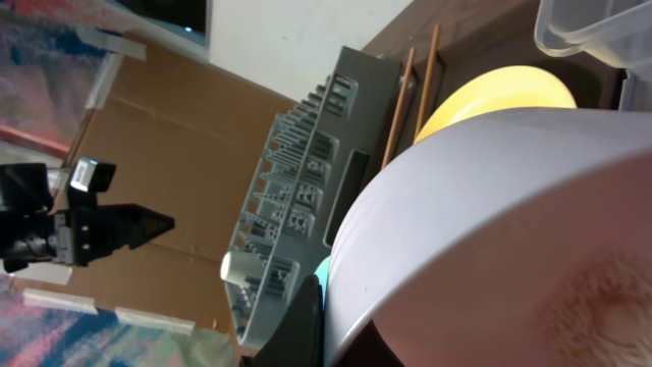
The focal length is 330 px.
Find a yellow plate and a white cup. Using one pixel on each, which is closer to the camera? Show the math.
Yellow plate: pixel (514, 87), depth ≈ 27.0 cm
White cup: pixel (240, 263), depth ≈ 65.1 cm
Compare the depths: 27.0 < 65.1
Closer: yellow plate
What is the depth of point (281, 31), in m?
0.797
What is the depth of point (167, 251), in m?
1.016
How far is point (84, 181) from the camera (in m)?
0.400
